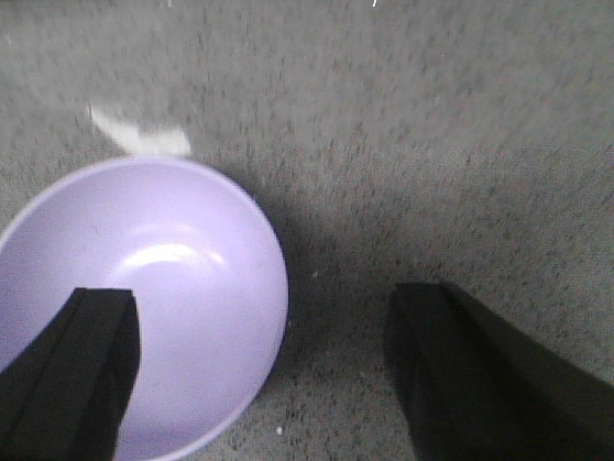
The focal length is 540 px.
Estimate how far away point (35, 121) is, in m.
0.350
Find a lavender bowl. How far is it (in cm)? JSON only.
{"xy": [163, 229], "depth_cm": 28.2}
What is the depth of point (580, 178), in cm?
30.7
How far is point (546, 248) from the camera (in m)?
0.293
